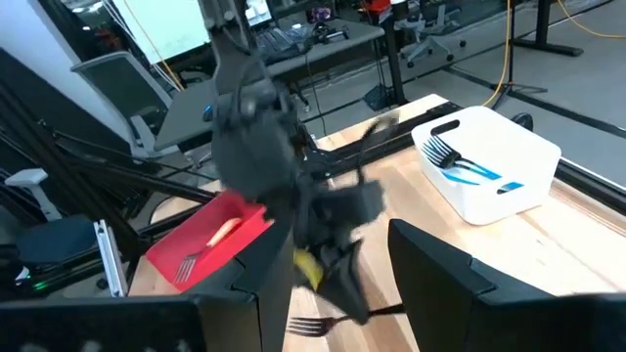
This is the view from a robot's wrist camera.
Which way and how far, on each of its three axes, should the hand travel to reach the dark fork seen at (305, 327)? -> 2.8 cm to the left, 27.1 cm down and 21.6 cm forward
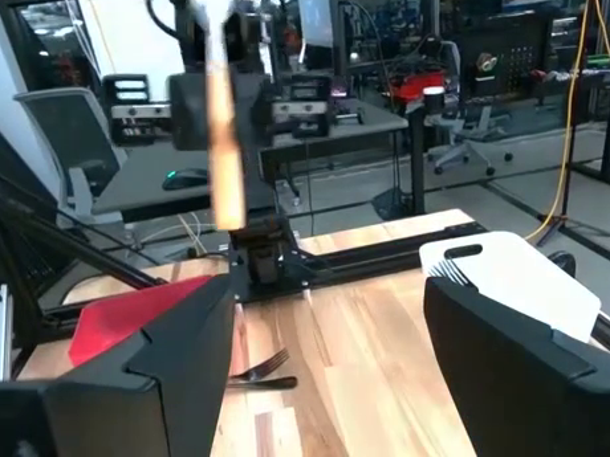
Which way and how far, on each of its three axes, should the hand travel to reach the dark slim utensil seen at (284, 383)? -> 3.0 cm to the left, 30.9 cm down and 31.3 cm forward
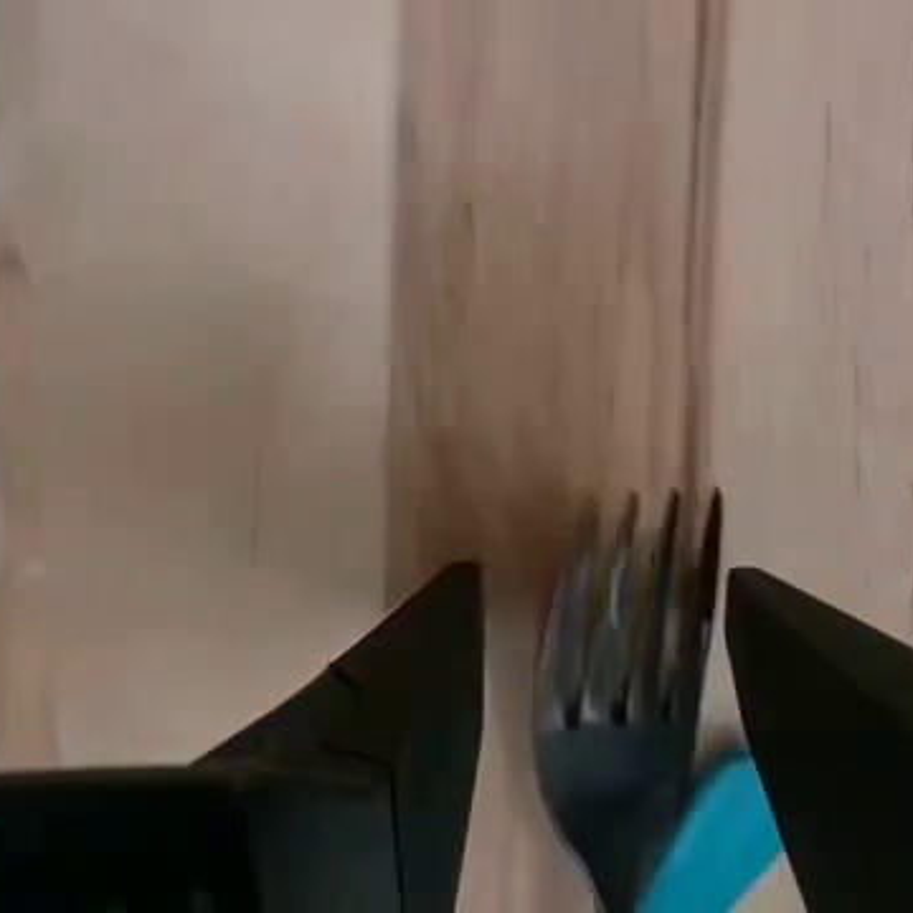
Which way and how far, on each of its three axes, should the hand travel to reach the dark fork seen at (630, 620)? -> 0.1 cm to the right, 0.7 cm down and 0.5 cm forward
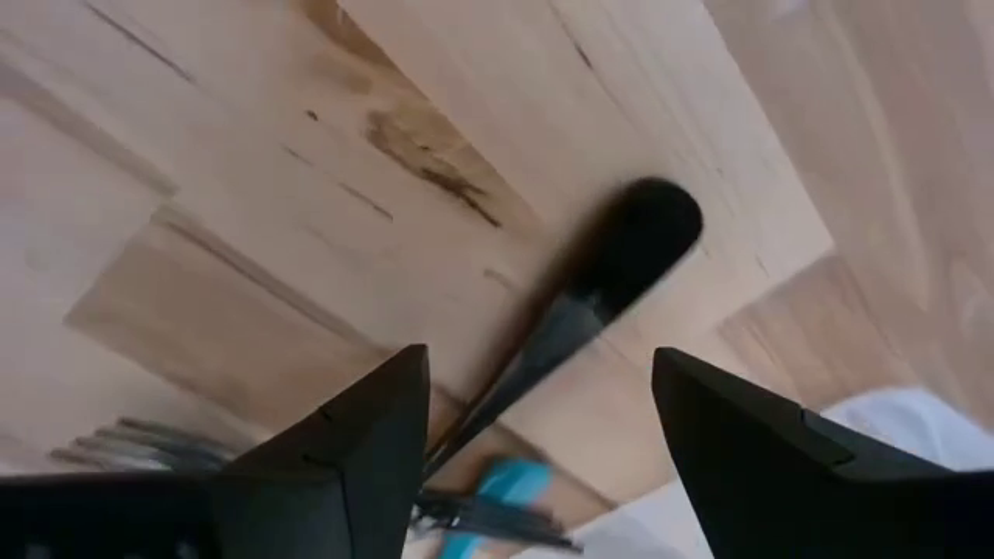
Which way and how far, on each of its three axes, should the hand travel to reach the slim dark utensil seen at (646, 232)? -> 1.8 cm to the right, 2.9 cm up and 0.2 cm forward
